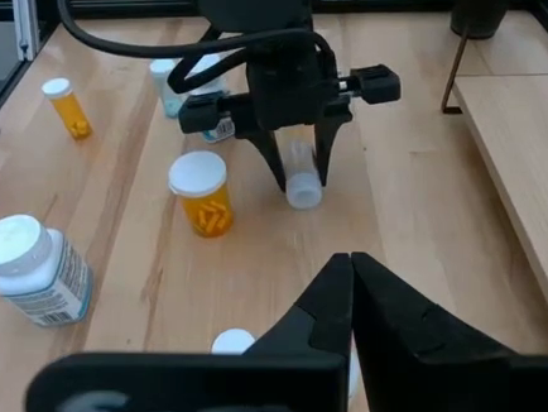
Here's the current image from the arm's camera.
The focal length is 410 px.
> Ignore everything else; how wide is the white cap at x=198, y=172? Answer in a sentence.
I'd estimate 0.045 m.
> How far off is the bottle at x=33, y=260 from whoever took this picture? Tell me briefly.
Estimated at 0.263 m.
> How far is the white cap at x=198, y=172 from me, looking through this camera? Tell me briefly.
Close to 0.322 m.
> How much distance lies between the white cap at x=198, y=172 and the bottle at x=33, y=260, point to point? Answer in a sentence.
That's roughly 0.126 m.
